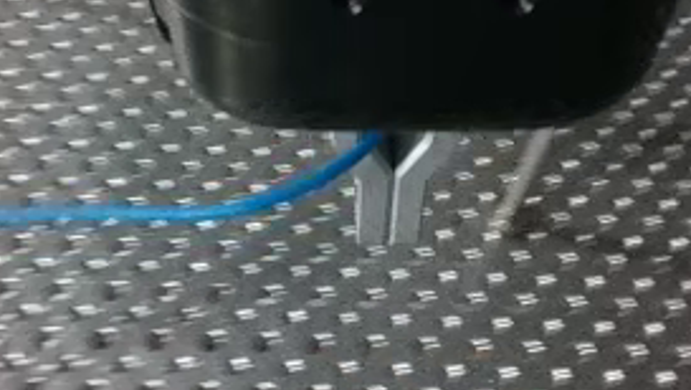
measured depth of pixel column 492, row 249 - 32.2 cm
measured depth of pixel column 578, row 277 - 31.8 cm
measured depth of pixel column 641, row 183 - 35.0 cm
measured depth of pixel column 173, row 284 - 30.2 cm
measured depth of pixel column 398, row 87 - 8.8 cm
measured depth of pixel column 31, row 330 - 28.6 cm
